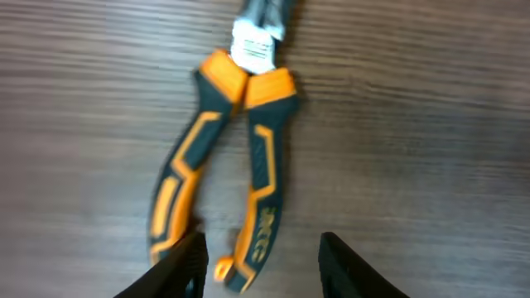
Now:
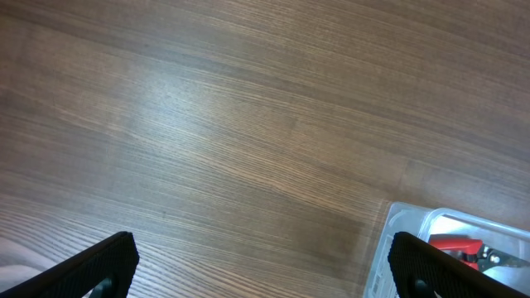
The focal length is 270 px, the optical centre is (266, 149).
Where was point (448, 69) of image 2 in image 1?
out of view
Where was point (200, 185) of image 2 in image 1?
[148, 127]
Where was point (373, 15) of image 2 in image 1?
out of view
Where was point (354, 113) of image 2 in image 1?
out of view
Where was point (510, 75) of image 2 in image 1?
out of view
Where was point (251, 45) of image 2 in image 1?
out of view
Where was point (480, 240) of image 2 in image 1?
out of view
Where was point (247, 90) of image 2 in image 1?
out of view
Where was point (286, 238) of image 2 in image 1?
[413, 218]
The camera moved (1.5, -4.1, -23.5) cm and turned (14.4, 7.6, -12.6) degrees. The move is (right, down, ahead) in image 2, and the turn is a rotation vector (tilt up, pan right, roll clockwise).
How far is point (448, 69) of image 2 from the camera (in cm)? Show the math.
Match in image 1: out of view, so can't triangulate
Estimated depth: about 36.5 cm
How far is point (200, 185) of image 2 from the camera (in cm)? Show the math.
Match in image 1: (148, 127)
Lens distortion: small
With the camera's turn undone = (148, 127) rotated by (-14.4, -7.6, 12.6) degrees = (103, 164)
Parallax in x = 103 - 200 = -97 px
Pixels from centre = 103 - 266 = -163 px
Depth = (focal length * move right - pixels from centre * move ahead) / parallax = (270 * 1.5 - (-163) * (-23.5)) / (-97) = (405 - 3830.5) / (-97) = -3425.5 / (-97) = 35.3 cm
